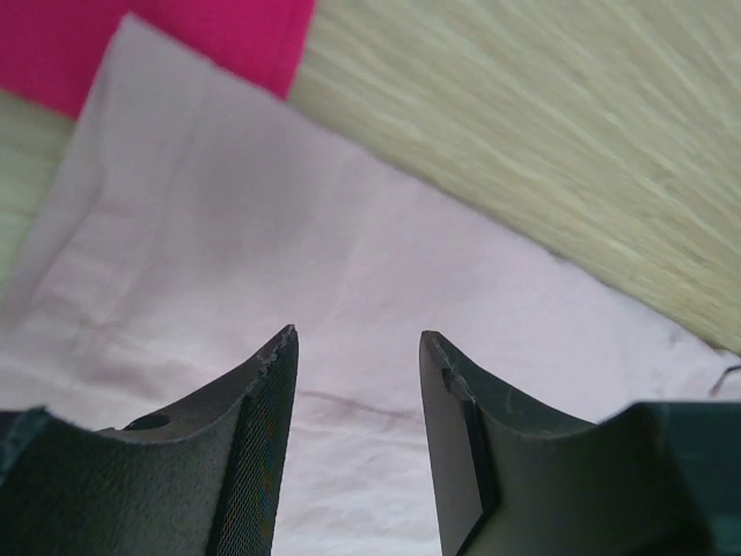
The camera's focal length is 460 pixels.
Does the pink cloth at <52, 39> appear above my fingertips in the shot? Yes
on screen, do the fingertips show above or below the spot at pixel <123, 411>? Above
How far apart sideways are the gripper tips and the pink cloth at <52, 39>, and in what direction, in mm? Left 91 mm
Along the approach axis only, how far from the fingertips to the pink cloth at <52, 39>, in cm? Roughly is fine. 6 cm
